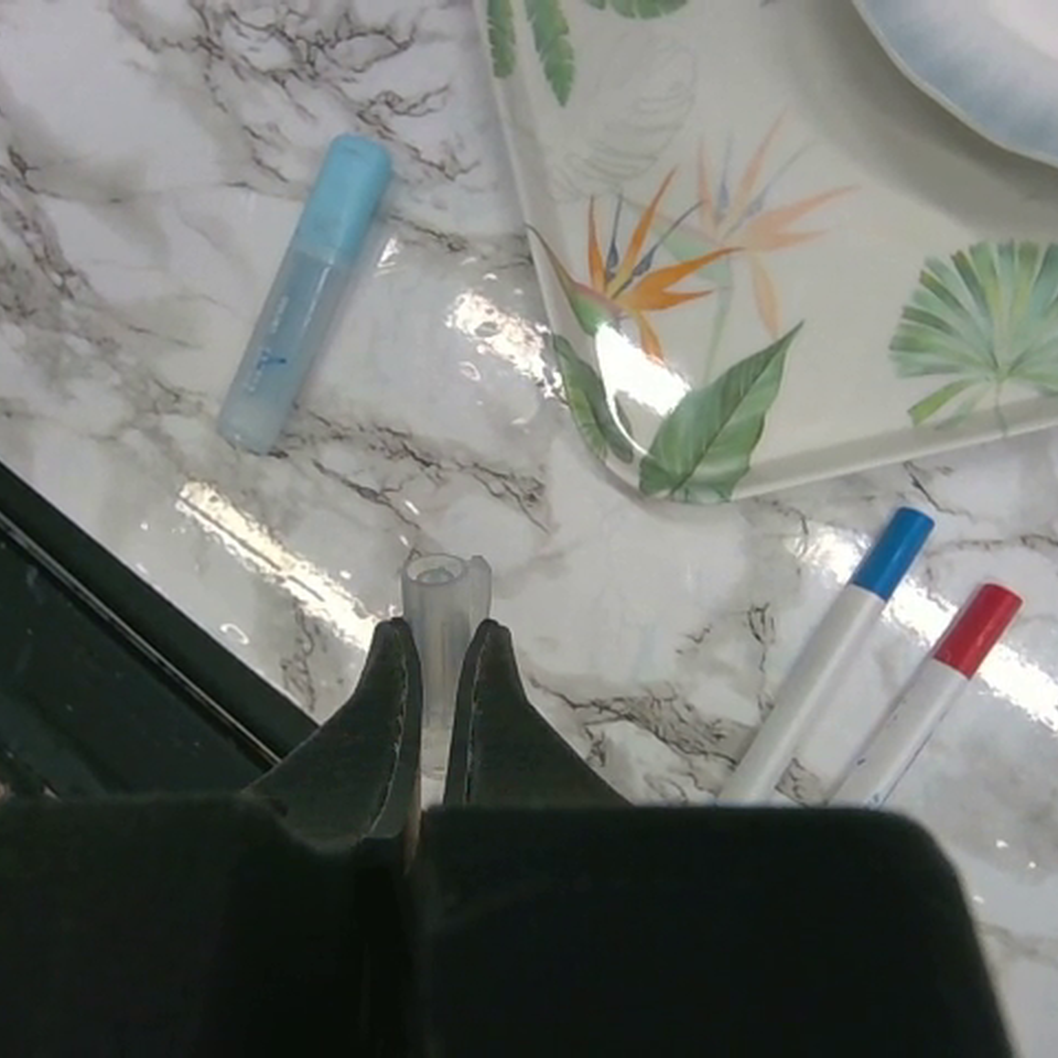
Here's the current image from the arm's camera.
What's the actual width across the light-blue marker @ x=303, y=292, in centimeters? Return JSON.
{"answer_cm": 2.3}
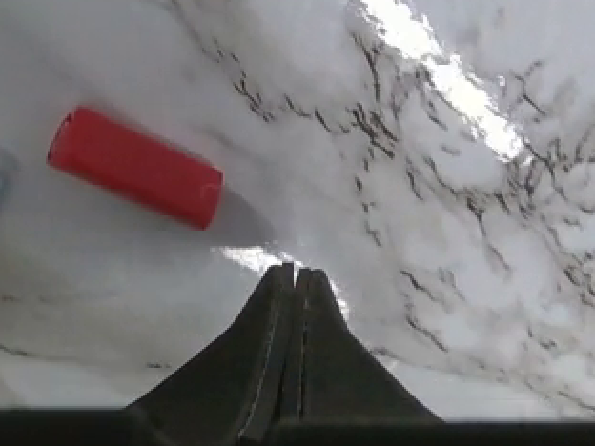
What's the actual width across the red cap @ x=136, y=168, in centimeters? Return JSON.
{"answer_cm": 1.1}
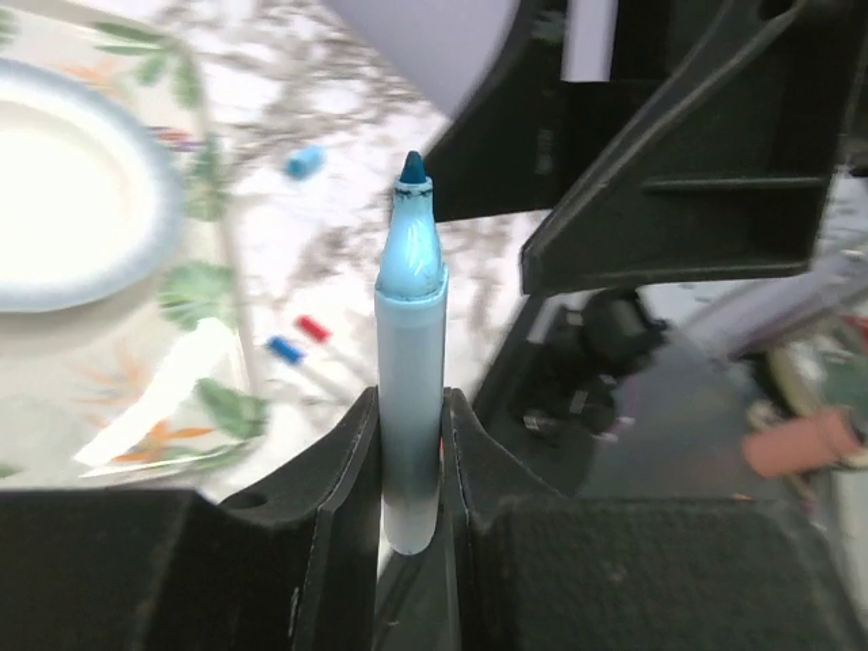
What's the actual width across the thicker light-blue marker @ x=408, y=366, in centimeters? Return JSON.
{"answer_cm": 1.4}
